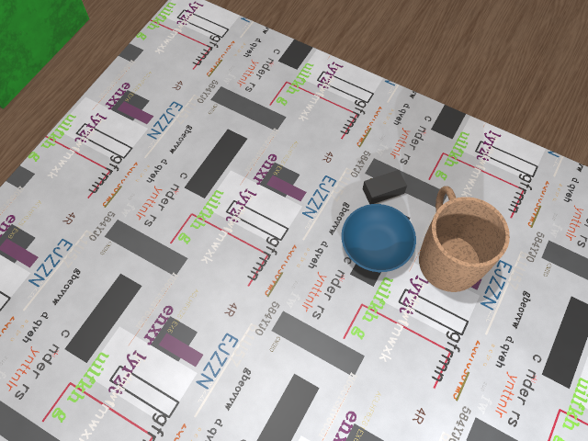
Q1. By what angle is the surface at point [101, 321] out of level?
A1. 0 deg.

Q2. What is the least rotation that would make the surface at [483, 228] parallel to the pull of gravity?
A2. 1 deg.

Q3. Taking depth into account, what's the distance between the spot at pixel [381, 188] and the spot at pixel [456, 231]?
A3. 4.8 inches.

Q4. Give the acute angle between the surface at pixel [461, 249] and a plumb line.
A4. 90 deg.

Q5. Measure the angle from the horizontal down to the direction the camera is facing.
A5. 64 deg.

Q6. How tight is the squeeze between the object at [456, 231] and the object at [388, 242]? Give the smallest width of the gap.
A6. 0.3 inches.

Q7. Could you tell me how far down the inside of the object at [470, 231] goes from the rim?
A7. 4.1 inches.

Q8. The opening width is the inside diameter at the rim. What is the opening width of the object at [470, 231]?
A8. 3.5 inches.

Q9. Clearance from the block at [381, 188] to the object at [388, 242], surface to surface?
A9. 0.5 inches.

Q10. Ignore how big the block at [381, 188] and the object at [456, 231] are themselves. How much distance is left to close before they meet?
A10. 2.0 inches.

